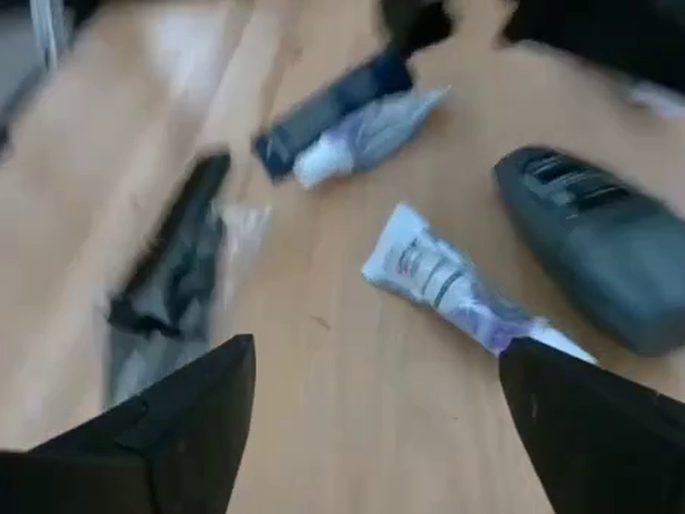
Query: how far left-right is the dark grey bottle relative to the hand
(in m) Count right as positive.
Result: +0.081
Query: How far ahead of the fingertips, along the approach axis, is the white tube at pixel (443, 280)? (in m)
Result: 0.074
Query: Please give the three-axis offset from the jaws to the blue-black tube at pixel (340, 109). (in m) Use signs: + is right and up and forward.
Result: (-0.006, +0.046, +0.183)
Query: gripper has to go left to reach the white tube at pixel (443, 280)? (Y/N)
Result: N
